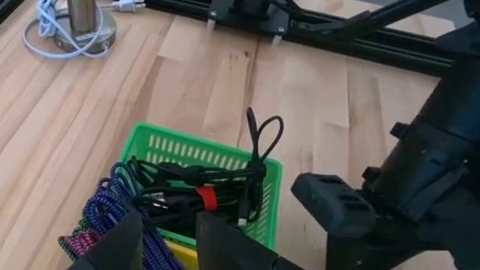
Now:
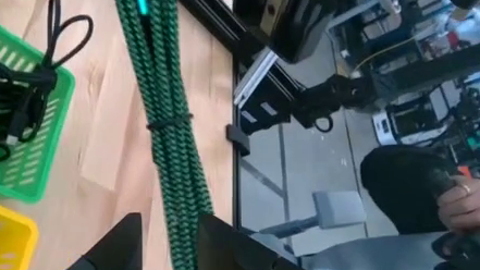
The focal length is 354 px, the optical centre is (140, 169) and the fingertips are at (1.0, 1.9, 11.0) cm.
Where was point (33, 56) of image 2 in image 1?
[244, 157]
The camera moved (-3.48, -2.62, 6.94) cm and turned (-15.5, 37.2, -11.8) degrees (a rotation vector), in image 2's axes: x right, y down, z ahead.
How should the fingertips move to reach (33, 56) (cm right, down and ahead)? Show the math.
In image 1: (244, 157)
Lens distortion: small, but the parallax is too slight for a reliable depth
Estimated depth ≈ 25.7 cm
Right of the camera = (x - centre x) * depth / focal length = (33 - 140) * 25.7 / 354 = -7.8 cm
Down from the camera = (y - centre y) * depth / focal length = (56 - 169) * 25.7 / 354 = -8.2 cm
From the fingertips = (right, down, depth) - fingertips = (-7.8, -8.2, 25.7) - (1.0, 1.9, 11.0) = (-8.8, -10.1, 14.7) cm
Between the fingers? no
